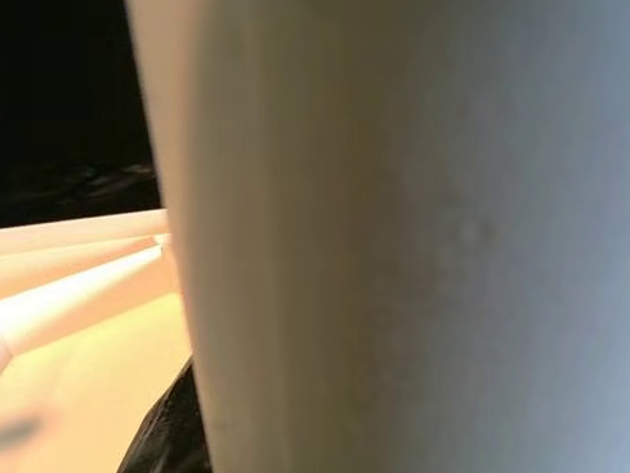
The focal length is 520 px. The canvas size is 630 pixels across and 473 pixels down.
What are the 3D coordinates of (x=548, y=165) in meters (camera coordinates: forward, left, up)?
(0.043, -0.019, 0.006)

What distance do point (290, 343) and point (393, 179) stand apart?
0.063 ft

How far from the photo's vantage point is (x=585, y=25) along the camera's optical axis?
3.9 centimetres

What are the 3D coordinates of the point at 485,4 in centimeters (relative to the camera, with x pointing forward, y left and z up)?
(3.9, -1.3, 1.7)

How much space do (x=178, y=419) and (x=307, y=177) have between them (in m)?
0.038

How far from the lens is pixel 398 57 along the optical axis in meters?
0.041

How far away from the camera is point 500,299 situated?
0.047 m

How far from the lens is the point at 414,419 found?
5.2 cm

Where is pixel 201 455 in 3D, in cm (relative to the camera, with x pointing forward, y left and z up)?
(6.2, 1.4, -2.6)

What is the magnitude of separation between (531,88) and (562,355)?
2.5cm

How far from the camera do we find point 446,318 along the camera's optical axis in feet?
0.157

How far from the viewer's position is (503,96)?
0.041 metres

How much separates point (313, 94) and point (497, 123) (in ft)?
0.049

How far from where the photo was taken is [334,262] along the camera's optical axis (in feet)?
0.155

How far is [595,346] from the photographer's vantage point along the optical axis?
4.9 cm

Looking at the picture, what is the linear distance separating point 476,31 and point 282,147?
0.70 inches

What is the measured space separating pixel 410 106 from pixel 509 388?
0.095 feet

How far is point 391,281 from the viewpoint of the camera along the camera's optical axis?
4.7 cm
